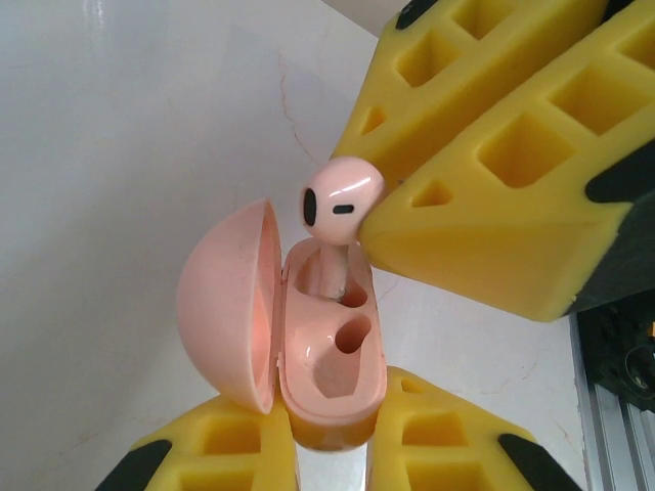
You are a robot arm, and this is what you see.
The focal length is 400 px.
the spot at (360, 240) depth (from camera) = 7.2 centimetres.
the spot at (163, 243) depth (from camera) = 21.6 centimetres.
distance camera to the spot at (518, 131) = 6.3 centimetres.
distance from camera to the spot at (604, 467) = 25.4 centimetres.
